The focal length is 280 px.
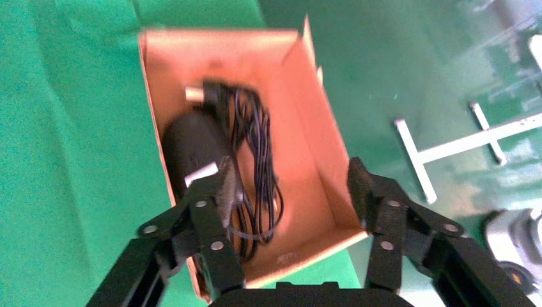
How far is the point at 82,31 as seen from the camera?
0.292 m

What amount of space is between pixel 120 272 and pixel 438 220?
0.359ft

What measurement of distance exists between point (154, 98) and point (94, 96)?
5.7 centimetres

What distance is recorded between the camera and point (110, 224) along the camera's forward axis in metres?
0.250

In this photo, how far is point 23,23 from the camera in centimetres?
27.0

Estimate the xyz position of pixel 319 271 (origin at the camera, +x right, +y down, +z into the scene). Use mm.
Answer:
(56, 136, 329)

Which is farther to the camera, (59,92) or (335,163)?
(335,163)

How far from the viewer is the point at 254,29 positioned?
1.327ft

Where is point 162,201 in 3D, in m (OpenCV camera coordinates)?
(-0.109, 0.045, 0.276)

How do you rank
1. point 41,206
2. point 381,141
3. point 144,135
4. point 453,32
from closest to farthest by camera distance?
point 41,206 < point 144,135 < point 381,141 < point 453,32

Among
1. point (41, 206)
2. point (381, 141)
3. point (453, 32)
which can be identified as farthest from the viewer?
point (453, 32)

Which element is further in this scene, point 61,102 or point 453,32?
point 453,32

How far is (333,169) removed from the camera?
13.29 inches

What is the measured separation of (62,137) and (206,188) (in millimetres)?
211

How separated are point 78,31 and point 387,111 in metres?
0.445

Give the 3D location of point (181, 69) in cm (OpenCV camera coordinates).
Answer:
(-10.5, -10.1, 32.1)

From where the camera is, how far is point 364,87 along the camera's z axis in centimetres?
47.2

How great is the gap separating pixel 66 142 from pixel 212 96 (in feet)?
0.470

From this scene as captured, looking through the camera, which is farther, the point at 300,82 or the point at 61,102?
the point at 300,82

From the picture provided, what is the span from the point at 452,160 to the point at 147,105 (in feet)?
1.615

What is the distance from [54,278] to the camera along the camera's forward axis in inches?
8.72

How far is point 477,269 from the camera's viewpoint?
0.269ft

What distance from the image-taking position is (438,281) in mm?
100
